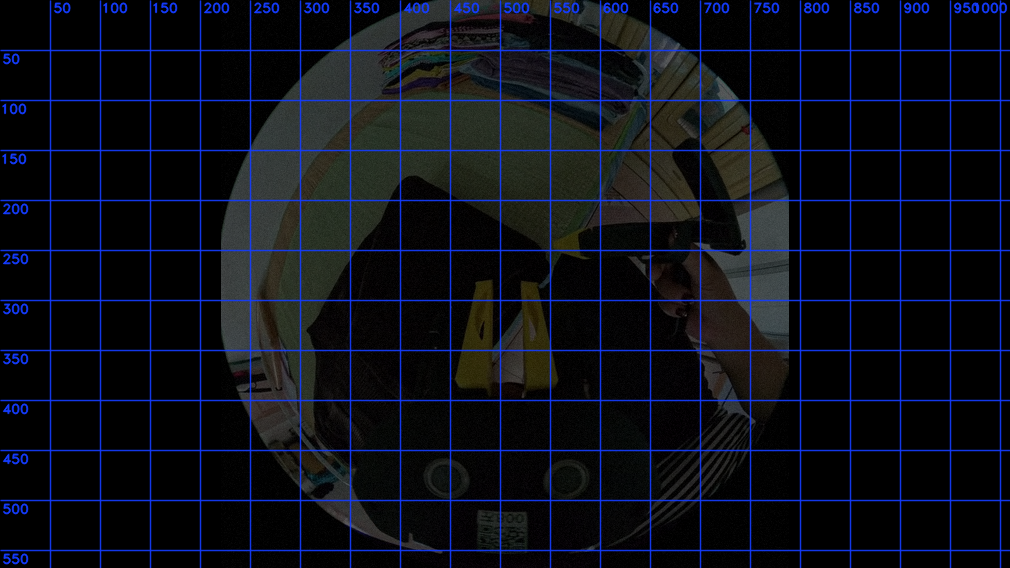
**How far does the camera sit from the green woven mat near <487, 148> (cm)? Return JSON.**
{"value_cm": 25.9}

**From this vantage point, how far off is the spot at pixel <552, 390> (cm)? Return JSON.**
{"value_cm": 6.1}

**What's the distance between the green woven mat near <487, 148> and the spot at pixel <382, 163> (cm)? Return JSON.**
{"value_cm": 25.3}

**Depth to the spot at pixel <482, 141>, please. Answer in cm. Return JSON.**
{"value_cm": 26.0}

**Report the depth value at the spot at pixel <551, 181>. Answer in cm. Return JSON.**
{"value_cm": 25.6}

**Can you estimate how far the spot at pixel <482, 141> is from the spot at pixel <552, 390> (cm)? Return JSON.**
{"value_cm": 41.0}

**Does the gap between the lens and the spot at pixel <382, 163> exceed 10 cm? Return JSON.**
{"value": true}

